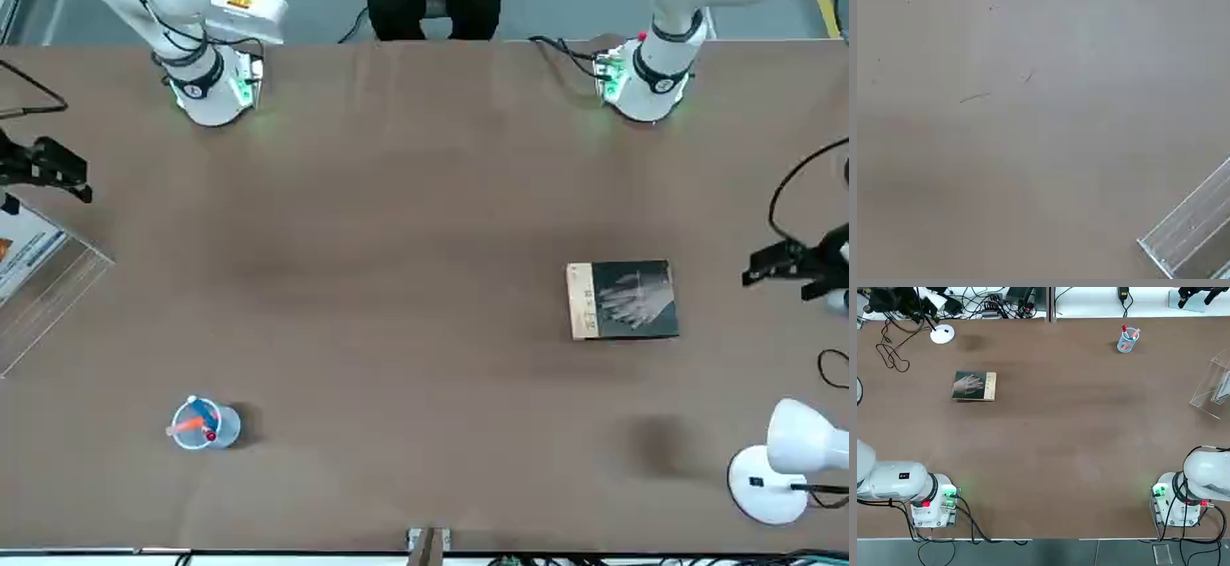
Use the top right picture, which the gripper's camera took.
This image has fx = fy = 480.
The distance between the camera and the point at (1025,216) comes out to sixty-four centimetres.
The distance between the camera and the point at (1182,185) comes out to sixty-six centimetres.
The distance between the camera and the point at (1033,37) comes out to sixty centimetres.
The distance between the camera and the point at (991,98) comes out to sixty-one centimetres.
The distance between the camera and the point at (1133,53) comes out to sixty-two centimetres.
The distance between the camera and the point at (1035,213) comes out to sixty-four centimetres.
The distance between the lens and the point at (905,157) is sixty-one centimetres.
